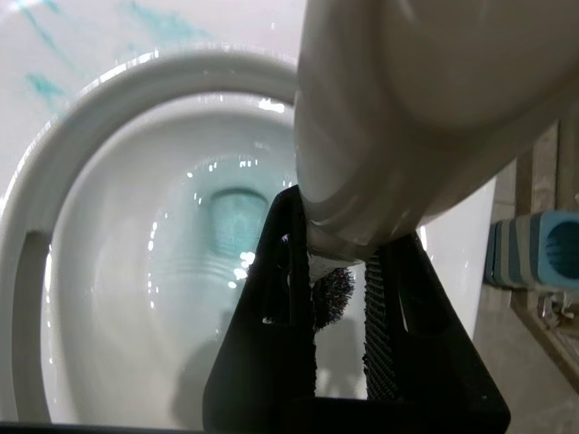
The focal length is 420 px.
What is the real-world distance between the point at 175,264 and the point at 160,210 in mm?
57

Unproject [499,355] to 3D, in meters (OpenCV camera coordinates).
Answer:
(0.345, 0.227, 0.684)

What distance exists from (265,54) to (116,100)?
0.368ft

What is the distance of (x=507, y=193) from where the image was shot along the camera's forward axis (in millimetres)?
726

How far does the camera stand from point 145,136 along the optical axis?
14.08 inches

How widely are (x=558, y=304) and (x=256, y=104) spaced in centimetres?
58.3

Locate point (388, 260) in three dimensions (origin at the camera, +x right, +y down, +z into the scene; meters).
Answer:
(0.023, 0.010, 0.096)

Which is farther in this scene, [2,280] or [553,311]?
[553,311]

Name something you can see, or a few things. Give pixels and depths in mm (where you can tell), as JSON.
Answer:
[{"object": "toilet brush", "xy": [415, 83]}, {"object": "holder", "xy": [553, 250], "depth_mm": 559}]

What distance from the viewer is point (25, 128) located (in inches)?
10.85

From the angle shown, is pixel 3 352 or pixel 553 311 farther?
pixel 553 311

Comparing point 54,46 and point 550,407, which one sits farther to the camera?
point 550,407

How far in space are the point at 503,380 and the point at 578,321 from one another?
0.154 m

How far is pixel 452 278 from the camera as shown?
0.292m

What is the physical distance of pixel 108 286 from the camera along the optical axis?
374 mm

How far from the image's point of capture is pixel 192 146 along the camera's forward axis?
0.389m

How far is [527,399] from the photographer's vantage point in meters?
0.674

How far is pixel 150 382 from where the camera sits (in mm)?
368
